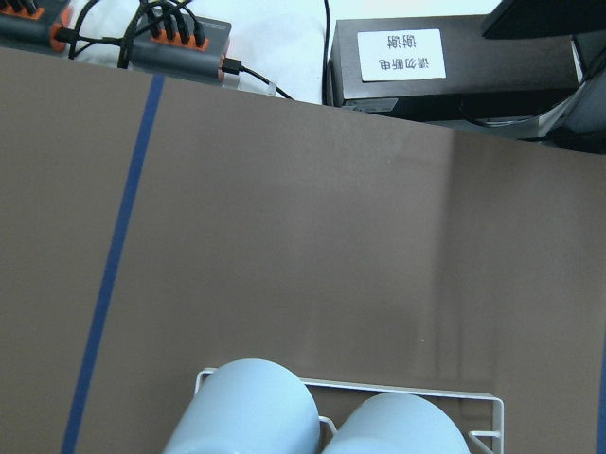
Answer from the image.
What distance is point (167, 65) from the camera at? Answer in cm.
Close to 44.8 centimeters.

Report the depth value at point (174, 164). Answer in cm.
35.5 centimeters, roughly.

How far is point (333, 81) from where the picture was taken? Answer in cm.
45.5 centimeters or so.

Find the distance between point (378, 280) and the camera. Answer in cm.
Roughly 34.8 centimeters.

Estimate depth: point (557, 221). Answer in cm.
Close to 35.9 centimeters.

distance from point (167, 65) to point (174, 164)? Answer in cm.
They're about 15.1 centimeters apart.

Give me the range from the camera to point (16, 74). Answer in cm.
Roughly 36.1 centimeters.

